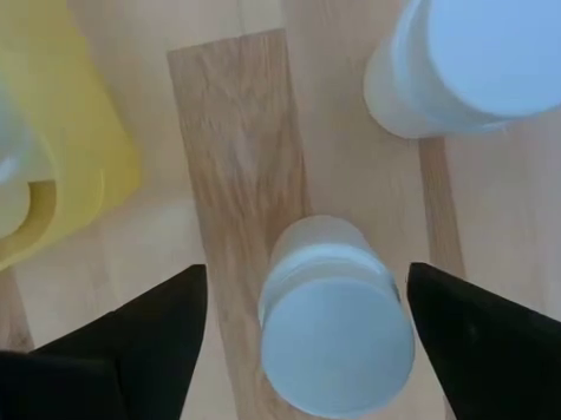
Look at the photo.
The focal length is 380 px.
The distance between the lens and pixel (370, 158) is 15.1 centimetres.
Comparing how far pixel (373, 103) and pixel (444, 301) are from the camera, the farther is pixel (373, 103).
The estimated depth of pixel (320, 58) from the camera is 14.7 centimetres.
